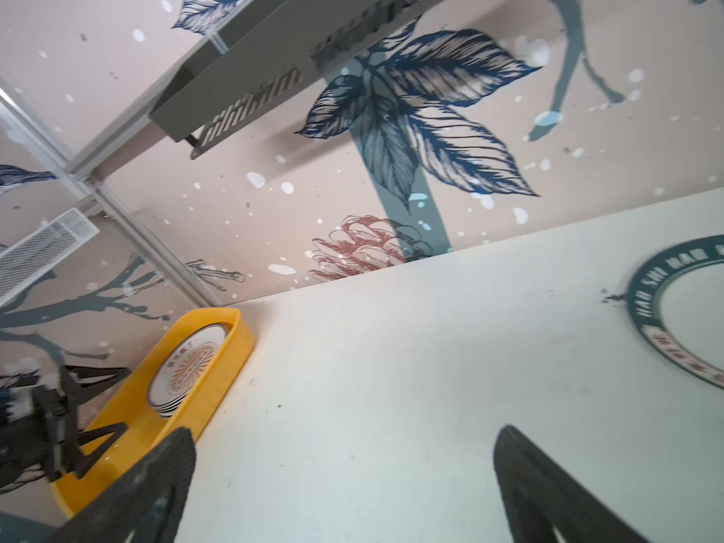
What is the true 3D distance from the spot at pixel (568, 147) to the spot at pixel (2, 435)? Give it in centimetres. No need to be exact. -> 77
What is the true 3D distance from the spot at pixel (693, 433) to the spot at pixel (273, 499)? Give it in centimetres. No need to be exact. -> 41
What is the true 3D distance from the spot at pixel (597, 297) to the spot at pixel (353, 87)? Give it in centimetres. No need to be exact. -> 40
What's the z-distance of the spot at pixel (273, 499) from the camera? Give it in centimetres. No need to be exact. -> 37
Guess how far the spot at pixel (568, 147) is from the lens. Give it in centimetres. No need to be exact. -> 42
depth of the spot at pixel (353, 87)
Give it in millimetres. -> 427
